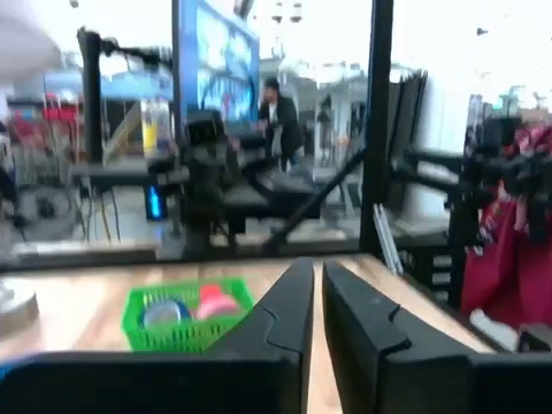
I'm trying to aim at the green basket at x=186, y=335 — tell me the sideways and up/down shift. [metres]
0.126 m to the left, 0.233 m down
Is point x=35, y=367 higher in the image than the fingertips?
no
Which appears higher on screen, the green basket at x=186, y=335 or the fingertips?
the fingertips
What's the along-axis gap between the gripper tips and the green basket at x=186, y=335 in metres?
0.264 m
